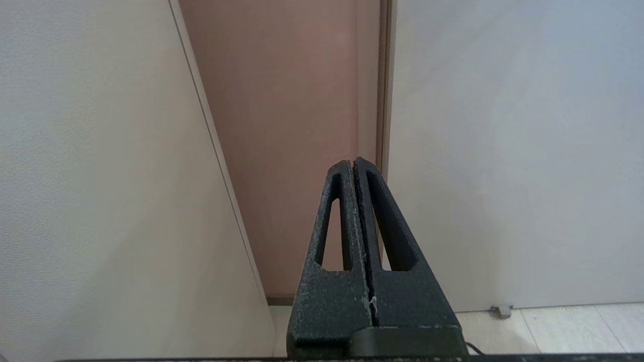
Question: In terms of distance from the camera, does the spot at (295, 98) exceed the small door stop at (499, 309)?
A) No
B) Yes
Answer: A

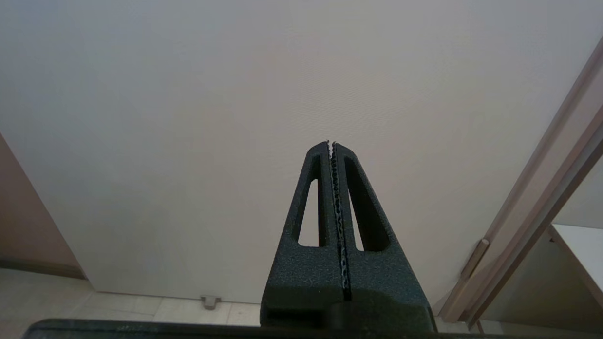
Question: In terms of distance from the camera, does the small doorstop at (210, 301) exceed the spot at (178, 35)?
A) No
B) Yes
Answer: B

